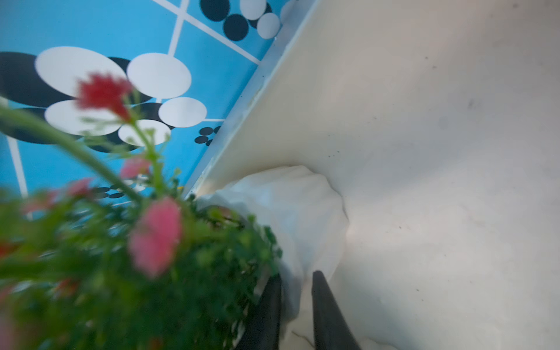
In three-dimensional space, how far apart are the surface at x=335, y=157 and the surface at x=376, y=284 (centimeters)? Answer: roughly 9.2 cm
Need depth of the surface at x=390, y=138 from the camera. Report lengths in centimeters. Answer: 12.7 cm.
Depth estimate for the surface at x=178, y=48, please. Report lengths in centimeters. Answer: Roughly 18.7 cm.
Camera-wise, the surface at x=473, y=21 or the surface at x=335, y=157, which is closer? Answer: Looks like the surface at x=473, y=21.
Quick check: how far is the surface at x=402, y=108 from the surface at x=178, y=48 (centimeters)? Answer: About 20.2 cm apart.
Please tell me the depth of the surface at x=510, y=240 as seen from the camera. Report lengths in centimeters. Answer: 9.7 cm.
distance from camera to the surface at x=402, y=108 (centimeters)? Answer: 12.0 cm, roughly.
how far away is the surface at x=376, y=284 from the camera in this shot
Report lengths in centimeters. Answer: It's about 14.2 cm away.
